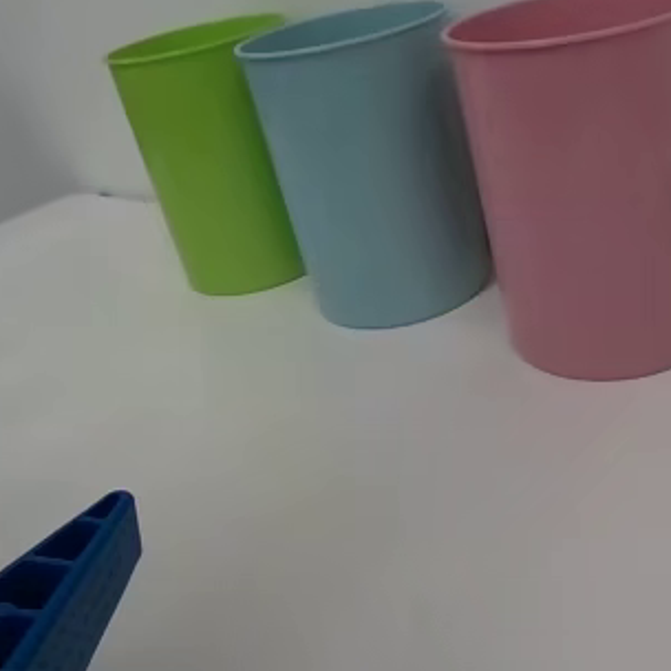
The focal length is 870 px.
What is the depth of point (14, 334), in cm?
80.2
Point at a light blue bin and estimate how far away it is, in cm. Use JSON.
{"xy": [376, 164], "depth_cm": 62.4}
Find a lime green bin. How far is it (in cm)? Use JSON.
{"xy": [210, 153], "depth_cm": 73.7}
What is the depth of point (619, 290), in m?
0.533
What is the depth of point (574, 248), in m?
0.527
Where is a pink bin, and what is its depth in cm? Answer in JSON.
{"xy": [594, 182], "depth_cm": 50.4}
